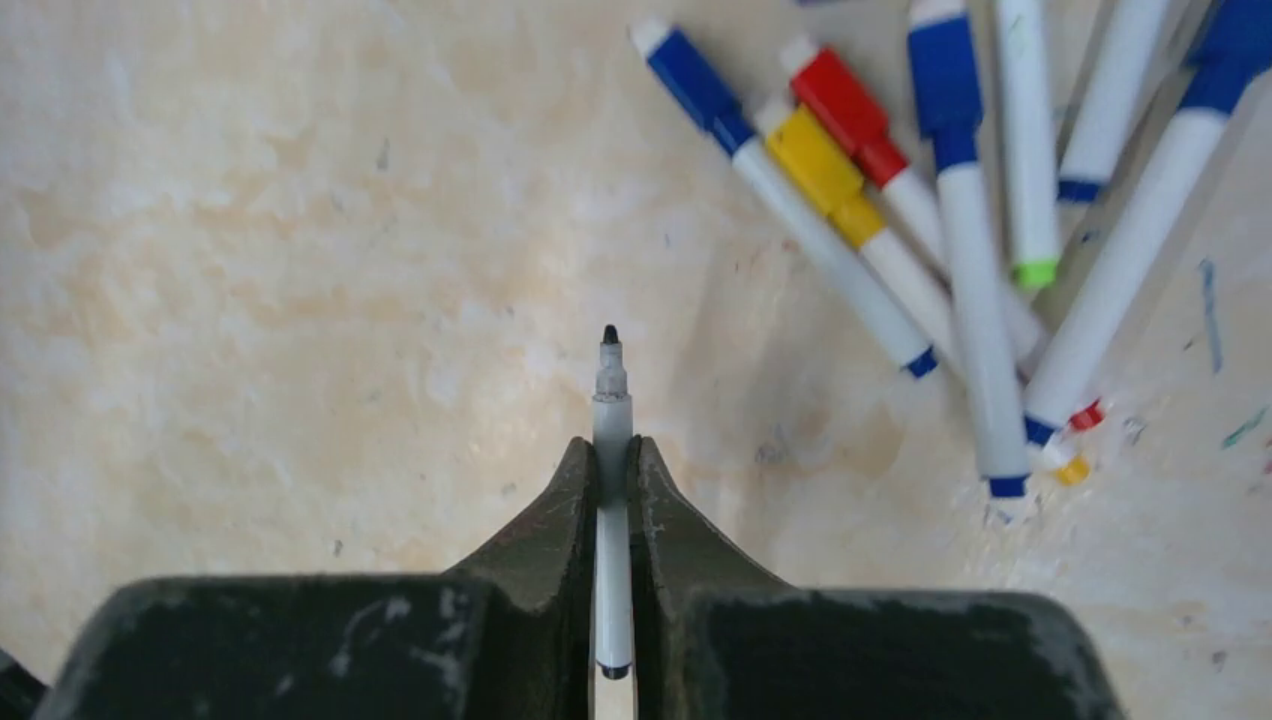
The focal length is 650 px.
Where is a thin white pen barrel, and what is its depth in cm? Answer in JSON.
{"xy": [1194, 131], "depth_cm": 12.6}
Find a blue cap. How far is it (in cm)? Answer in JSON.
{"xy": [942, 53], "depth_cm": 14.0}
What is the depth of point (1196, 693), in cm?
14.9
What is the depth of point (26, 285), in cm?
29.3
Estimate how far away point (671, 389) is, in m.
0.186
